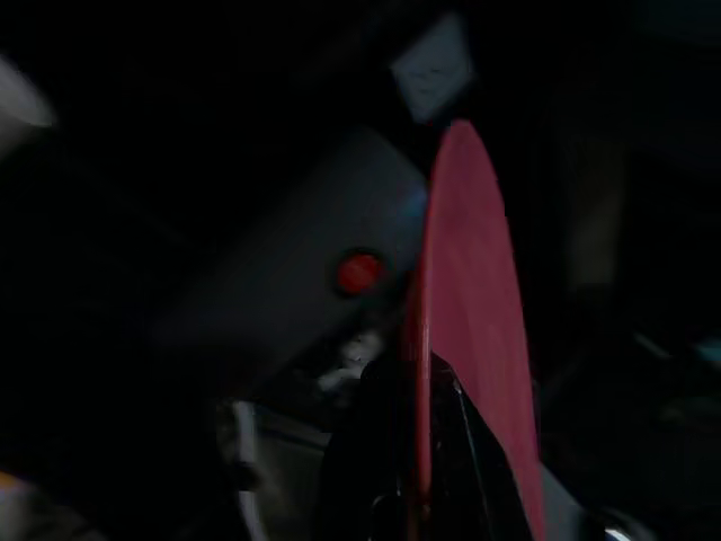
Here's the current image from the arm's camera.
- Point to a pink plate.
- [469, 338]
